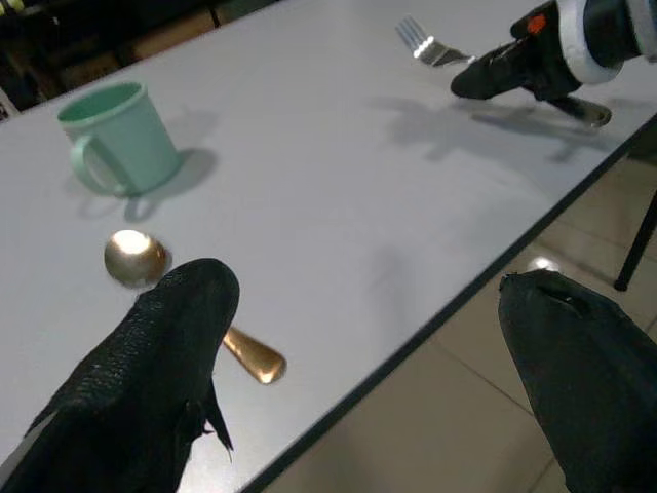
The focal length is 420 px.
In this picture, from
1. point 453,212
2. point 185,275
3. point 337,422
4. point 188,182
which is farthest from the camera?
point 188,182

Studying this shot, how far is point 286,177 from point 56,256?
7.83 inches

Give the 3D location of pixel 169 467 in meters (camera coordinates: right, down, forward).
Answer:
(-0.025, 0.035, 0.065)

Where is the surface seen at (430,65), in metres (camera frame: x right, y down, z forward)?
(0.089, -0.160, 0.370)

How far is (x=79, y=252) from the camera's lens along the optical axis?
337 mm

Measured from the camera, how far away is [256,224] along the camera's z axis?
1.054 feet

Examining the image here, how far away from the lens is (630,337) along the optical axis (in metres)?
0.067

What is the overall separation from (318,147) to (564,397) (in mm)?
337

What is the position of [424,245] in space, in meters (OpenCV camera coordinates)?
(0.062, 0.001, 0.279)

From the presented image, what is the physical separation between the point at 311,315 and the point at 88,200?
27.0cm

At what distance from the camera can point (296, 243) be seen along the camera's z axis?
0.982 ft

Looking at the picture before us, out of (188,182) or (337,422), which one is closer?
(337,422)

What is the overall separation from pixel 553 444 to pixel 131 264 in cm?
28.7

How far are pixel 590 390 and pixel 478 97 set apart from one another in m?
0.317

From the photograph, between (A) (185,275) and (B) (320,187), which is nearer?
(A) (185,275)

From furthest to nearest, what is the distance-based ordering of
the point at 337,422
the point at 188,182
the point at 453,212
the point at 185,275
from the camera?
the point at 188,182, the point at 453,212, the point at 337,422, the point at 185,275

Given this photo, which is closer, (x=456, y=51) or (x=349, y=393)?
(x=349, y=393)

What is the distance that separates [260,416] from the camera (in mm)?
215

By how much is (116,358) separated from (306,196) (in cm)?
28.0

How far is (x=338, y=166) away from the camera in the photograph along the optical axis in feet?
1.171

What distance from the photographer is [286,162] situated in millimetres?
376

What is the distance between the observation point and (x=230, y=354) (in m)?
0.241

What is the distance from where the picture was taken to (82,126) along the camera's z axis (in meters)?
0.332
